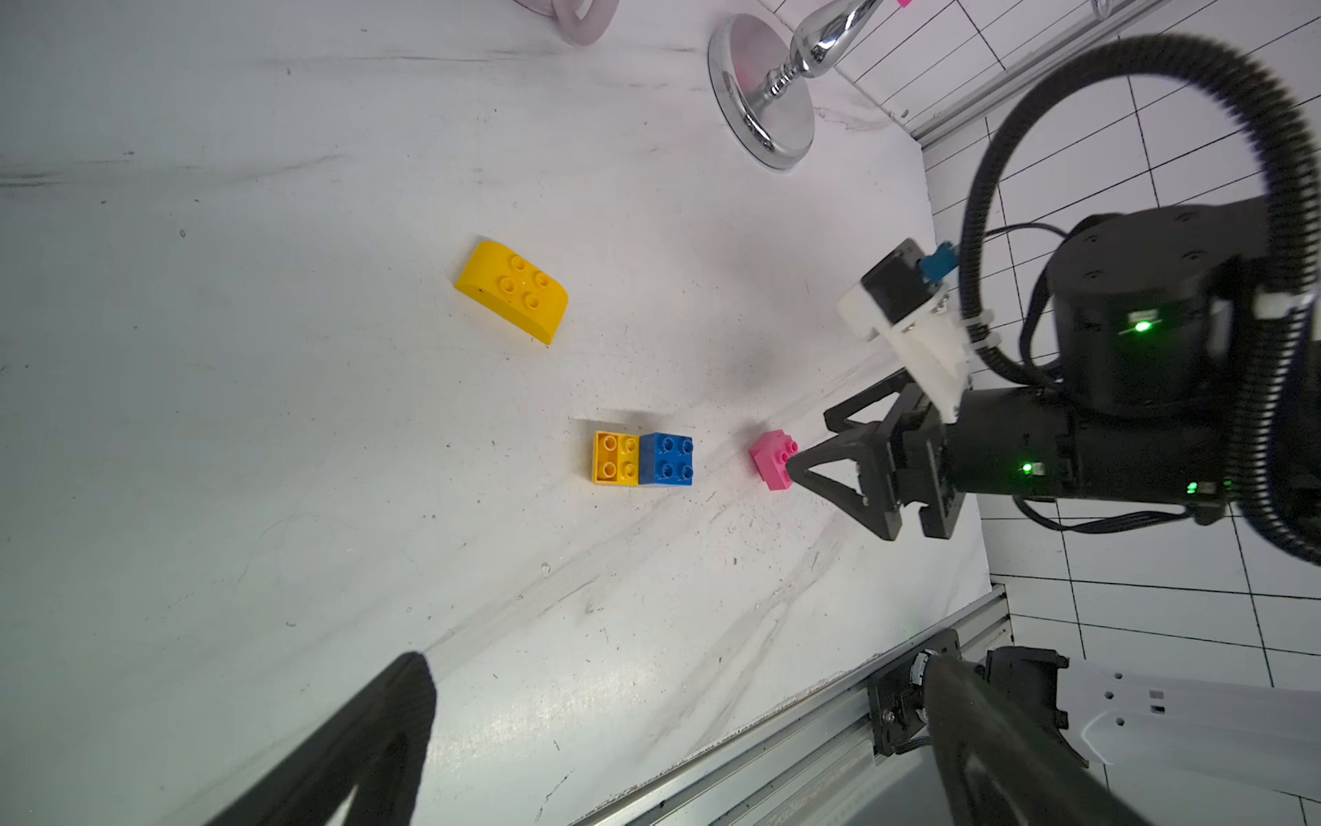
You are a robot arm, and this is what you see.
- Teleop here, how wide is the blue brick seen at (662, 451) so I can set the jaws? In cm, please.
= 3.6
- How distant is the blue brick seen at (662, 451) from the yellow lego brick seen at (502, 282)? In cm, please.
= 13.8
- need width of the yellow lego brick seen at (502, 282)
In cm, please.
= 3.5
